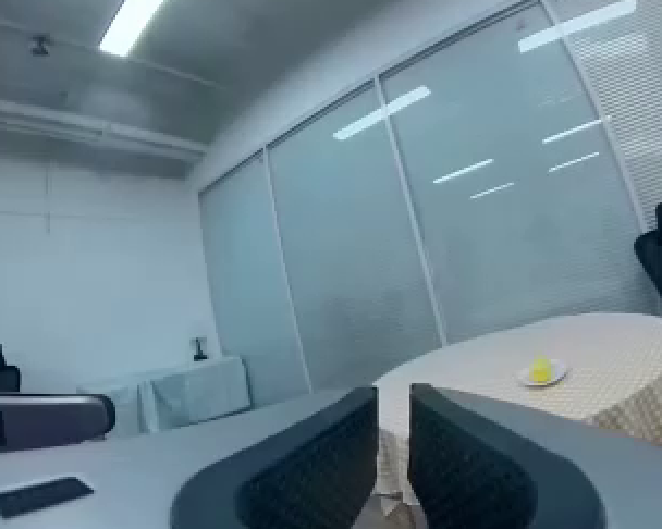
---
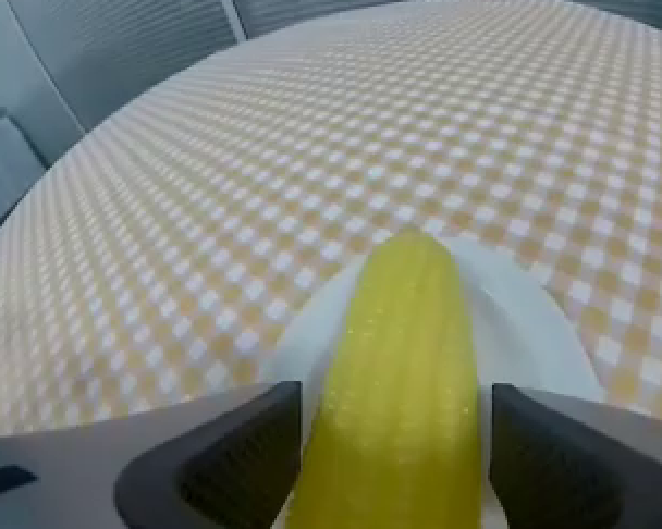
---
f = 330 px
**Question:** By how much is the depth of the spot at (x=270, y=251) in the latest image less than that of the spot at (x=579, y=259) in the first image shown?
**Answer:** 3.4 feet

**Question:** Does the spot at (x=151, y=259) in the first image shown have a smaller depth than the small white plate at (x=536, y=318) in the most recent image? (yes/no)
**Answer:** No

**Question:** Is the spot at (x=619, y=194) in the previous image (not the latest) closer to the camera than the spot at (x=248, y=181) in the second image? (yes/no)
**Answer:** No

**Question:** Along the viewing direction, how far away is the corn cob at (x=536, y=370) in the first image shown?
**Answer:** 2.3 feet

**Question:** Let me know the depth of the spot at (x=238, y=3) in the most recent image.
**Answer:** 2.3 feet

